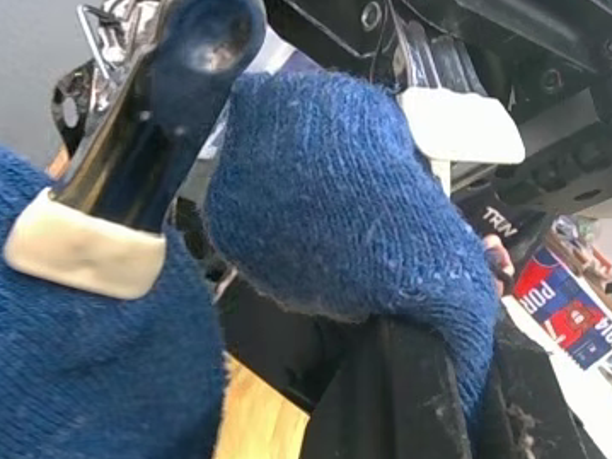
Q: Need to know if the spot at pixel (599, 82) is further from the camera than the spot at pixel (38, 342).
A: Yes
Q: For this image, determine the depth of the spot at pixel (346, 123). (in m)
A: 0.082 m
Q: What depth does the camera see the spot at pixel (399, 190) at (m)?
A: 0.079 m
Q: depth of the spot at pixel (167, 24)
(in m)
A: 0.087 m
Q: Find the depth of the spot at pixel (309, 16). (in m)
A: 0.122 m
